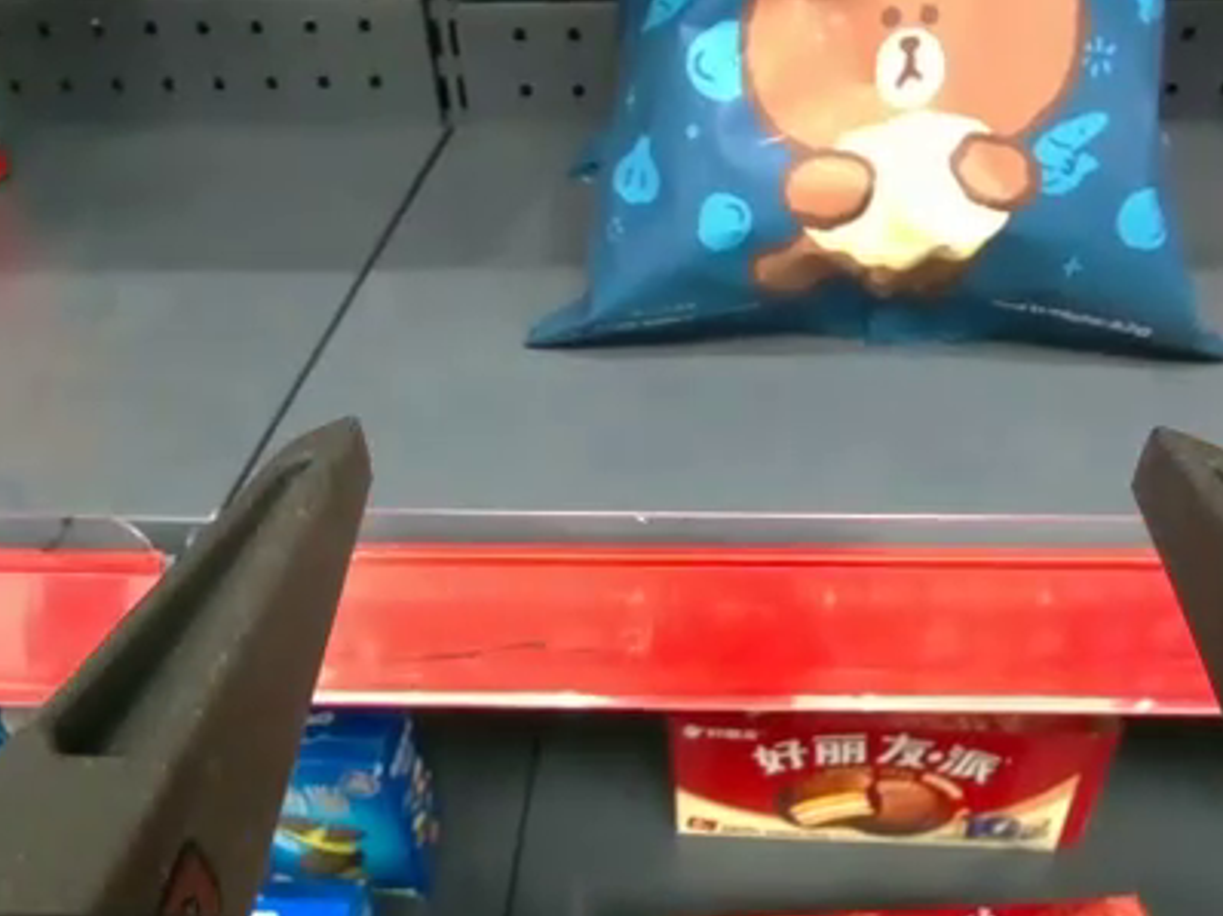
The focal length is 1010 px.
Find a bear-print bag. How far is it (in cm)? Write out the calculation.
Location: (881, 145)
Opposite edges: (599, 136), (1160, 146)
Size in the image = sqrt((1160 - 599)^2 + (146 - 136)^2) = 561 px
True size: about 16.1 cm
Depth = focal length * true size / size in the image = 1010 * 16.1 / 561 = 29.0 cm
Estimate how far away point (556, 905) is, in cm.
63.2
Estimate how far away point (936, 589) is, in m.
0.25
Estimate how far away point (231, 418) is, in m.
0.29
